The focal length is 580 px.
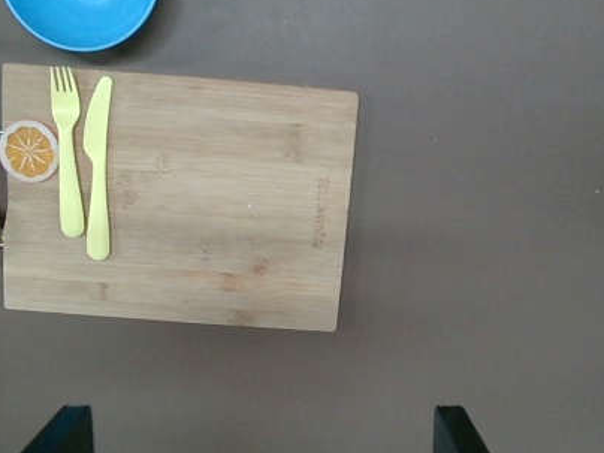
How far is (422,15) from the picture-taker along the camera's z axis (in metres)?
0.536

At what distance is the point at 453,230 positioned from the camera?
581mm

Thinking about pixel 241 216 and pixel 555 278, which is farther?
pixel 555 278

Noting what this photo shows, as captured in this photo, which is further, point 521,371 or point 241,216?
point 521,371

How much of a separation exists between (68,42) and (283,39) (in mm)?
190

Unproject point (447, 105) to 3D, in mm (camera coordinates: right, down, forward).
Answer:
(141, -117, 555)

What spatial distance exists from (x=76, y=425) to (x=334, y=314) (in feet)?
1.484

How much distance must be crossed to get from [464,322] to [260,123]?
0.290m

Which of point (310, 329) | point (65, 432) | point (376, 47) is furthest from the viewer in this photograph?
point (310, 329)

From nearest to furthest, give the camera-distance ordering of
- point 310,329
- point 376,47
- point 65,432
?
1. point 65,432
2. point 376,47
3. point 310,329

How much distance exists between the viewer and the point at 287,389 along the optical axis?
1.999ft

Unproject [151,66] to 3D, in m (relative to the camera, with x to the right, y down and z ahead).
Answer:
(-0.141, -0.150, 0.536)

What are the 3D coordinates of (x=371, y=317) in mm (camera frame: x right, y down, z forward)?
(71, 92, 597)

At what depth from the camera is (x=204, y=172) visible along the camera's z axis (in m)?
0.548

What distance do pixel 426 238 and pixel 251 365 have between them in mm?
220

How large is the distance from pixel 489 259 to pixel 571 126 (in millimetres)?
154

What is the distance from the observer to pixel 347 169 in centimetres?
55.2

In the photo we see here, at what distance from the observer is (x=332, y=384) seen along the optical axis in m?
0.610

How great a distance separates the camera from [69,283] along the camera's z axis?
566 mm

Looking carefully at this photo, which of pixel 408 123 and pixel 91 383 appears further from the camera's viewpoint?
pixel 91 383

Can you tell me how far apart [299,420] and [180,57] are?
388 mm

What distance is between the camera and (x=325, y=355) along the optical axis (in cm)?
60.3

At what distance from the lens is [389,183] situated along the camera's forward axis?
0.568 m
